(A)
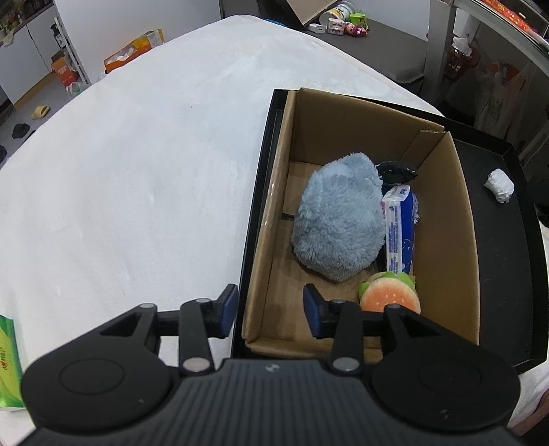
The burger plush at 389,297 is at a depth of 173mm.
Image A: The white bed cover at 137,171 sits 287mm from the camera.
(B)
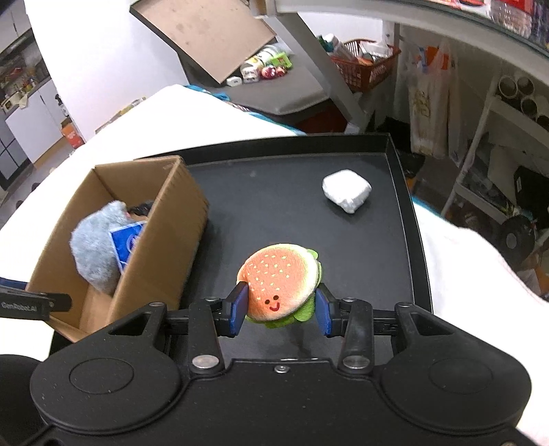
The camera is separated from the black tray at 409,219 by 245mm.
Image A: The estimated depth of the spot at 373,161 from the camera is 248mm.
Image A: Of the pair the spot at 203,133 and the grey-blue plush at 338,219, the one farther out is the spot at 203,133.
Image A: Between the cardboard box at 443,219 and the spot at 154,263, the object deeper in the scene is the spot at 154,263.
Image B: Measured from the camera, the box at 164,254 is 212mm away.
